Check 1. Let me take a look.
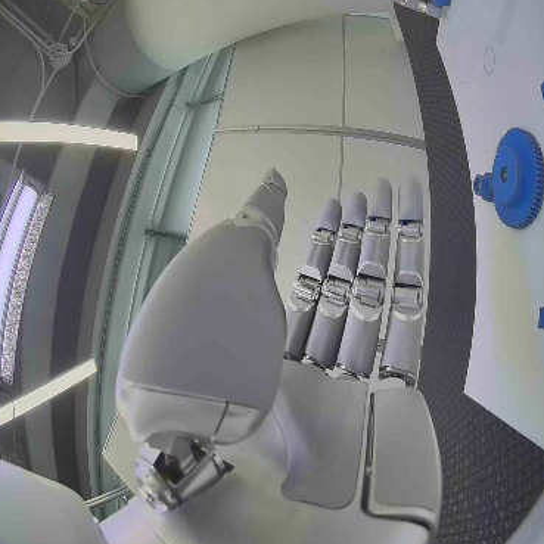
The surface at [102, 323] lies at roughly 1.251 m from the camera.
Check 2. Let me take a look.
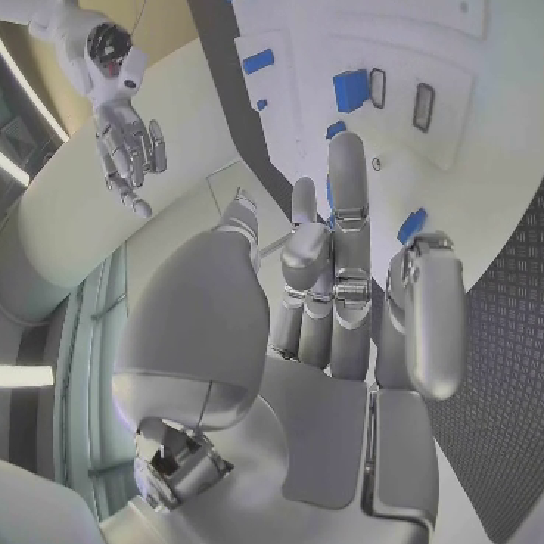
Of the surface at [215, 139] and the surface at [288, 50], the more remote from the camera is the surface at [215, 139].
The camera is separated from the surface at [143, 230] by 1.356 m.
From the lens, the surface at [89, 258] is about 1.038 m away.
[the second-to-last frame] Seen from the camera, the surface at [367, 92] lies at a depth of 0.835 m.
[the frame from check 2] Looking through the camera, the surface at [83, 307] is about 1.288 m away.
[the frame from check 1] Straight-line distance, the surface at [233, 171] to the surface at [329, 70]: 0.752 m.
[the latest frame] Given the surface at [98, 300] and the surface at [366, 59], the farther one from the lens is the surface at [98, 300].
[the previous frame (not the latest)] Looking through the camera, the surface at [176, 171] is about 1.586 m away.
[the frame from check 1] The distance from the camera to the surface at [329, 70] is 0.896 m.
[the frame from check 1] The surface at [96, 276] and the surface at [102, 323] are 0.309 m apart.
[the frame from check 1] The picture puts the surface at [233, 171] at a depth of 1.026 m.
